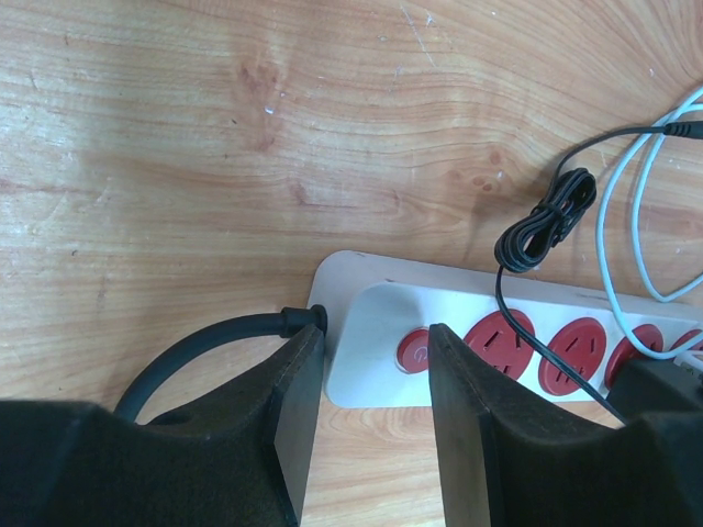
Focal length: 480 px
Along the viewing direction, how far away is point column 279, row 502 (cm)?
Around 8.1 cm.
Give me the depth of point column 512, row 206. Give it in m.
Roughly 0.191 m.
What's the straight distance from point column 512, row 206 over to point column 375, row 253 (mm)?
Straight line: 63 mm.
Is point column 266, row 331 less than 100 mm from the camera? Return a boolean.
False
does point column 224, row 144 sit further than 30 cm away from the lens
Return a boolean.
False
